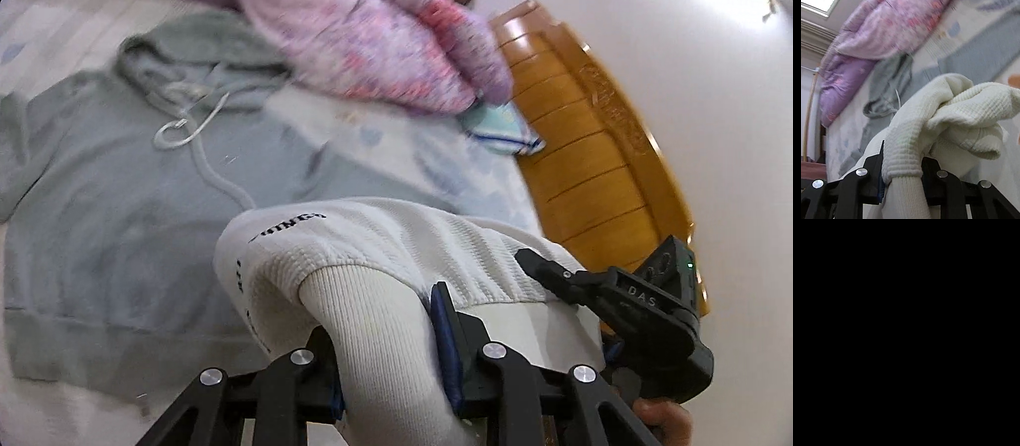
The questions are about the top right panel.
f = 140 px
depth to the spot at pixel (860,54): 78 centimeters
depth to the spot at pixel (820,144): 161 centimeters
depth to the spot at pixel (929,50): 56 centimeters
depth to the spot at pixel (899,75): 63 centimeters
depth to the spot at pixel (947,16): 53 centimeters
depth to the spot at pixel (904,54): 63 centimeters
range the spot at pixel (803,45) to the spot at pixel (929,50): 335 centimeters
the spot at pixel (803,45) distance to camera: 241 centimeters
